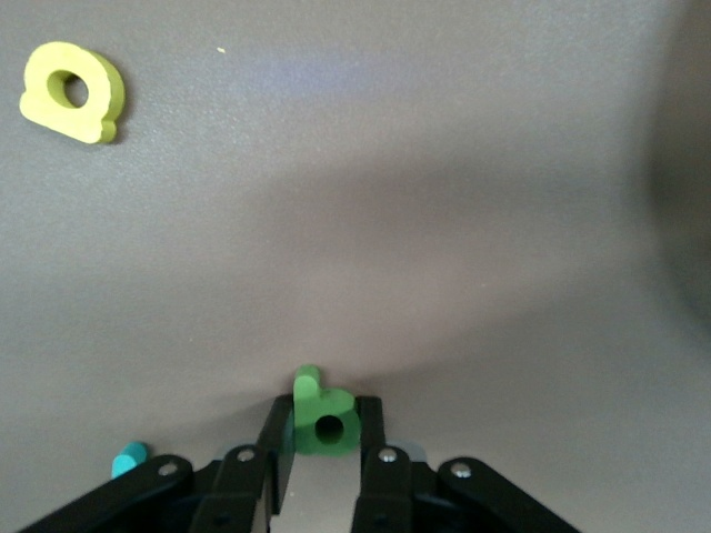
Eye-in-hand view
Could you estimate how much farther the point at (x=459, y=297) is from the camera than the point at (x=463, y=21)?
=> 0.8 inches
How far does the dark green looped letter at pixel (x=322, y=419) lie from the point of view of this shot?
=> 6.2 inches
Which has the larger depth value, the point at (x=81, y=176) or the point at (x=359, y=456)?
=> the point at (x=359, y=456)
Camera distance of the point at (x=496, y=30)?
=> 5.0 inches
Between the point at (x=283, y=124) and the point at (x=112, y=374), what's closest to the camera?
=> the point at (x=283, y=124)
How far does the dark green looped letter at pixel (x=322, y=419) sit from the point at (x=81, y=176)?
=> 4.6 inches
